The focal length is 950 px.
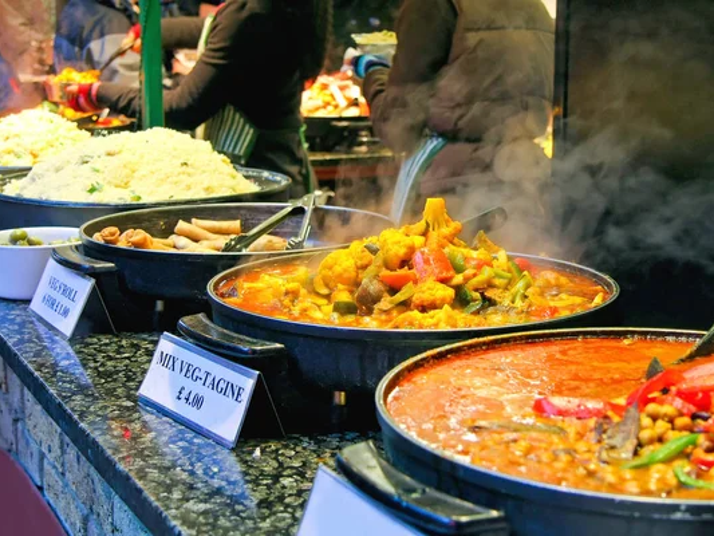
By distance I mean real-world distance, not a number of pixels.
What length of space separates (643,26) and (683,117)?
0.74ft

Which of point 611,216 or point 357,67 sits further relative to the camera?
point 357,67

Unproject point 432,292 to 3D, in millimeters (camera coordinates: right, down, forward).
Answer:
(128, 42, 1626)

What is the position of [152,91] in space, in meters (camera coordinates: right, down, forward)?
(-0.80, -0.68, 3.71)

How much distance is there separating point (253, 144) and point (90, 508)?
3.15m

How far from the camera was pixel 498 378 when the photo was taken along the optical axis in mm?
1279

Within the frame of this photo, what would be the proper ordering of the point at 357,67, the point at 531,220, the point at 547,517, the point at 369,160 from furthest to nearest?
1. the point at 369,160
2. the point at 357,67
3. the point at 531,220
4. the point at 547,517

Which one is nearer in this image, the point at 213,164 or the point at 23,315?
the point at 23,315

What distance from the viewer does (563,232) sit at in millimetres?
2356

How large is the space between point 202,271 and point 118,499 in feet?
1.72

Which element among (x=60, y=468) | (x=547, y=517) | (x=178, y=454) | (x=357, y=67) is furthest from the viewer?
(x=357, y=67)

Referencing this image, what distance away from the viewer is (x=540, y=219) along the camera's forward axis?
9.23 ft

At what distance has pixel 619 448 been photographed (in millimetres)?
1004

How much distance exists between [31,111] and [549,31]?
230 cm

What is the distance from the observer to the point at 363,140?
7.04m

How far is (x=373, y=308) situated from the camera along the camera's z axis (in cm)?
169

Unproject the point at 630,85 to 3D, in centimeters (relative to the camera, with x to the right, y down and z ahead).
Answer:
(62, -42, 217)

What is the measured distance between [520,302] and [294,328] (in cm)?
44

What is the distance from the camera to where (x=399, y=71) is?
13.6 feet

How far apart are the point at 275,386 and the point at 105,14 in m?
6.67

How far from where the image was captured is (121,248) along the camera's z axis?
2.11 meters

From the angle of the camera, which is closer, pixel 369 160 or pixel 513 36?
pixel 513 36

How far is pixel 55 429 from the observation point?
2.16 metres
